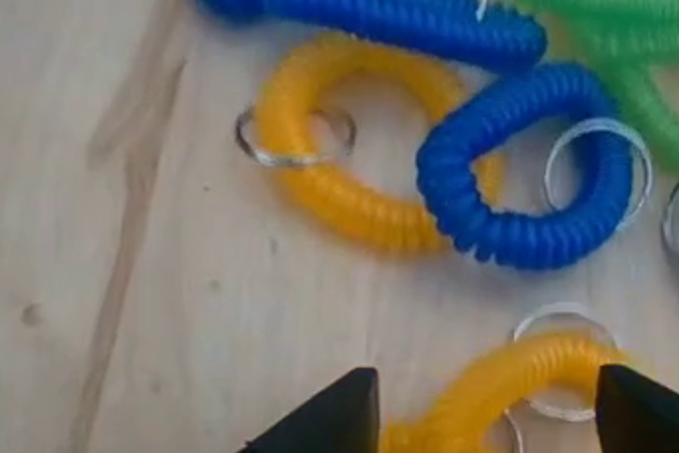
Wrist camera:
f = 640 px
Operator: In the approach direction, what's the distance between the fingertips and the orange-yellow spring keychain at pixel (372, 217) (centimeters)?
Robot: 3.1
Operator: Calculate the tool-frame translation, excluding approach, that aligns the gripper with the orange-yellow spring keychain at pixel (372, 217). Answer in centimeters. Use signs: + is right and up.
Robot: [-2.1, 2.2]
